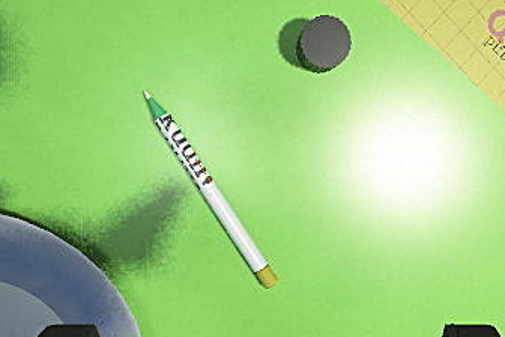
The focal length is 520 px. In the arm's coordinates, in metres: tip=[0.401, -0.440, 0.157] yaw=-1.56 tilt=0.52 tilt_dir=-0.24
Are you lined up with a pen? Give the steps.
Pen: at (212, 193)
Where the gripper would land: (255, 201)
Gap right in the picture ≈ -0.020 m
Gap up in the picture ≈ 0.006 m
Picture right, in the arm's axes = (cos(yaw), sin(yaw)) = (cos(-1.56), sin(-1.56)) = (0.011, -1.000)
Picture up, in the arm's axes = (-sin(yaw), cos(yaw)) = (1.000, 0.011)
Move = gap right × picture right + gap up × picture up = -0.020 × (0.011, -1.000) + 0.006 × (1.000, 0.011) = (0.006, 0.020) m
Goal = tip + move = (0.401, -0.440) + (0.006, 0.020) = (0.407, -0.420) m
Length of the move = √(0.006² + 0.020²) = 0.021 m
Lined up (within 0.02 m)? 0.021 ≥ 0.02, so no
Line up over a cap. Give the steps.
Cap: at (323, 44)
Where the gripper would land: (255, 201)
Gap right in the picture ≈ 0.032 m
Gap up in the picture ≈ 0.072 m
Picture right, in the arm's axes = (cos(yaw), sin(yaw)) = (cos(-1.56), sin(-1.56)) = (0.011, -1.000)
Picture up, in the arm's axes = (-sin(yaw), cos(yaw)) = (1.000, 0.011)
Move = gap right × picture right + gap up × picture up = 0.032 × (0.011, -1.000) + 0.072 × (1.000, 0.011) = (0.072, -0.031) m
Goal = tip + move = (0.401, -0.440) + (0.072, -0.031) = (0.473, -0.471) m
Length of the move = √(0.072² + (-0.031)²) = 0.078 m
Already lined up (within 0.02 m)? 0.078 ≥ 0.02, so no
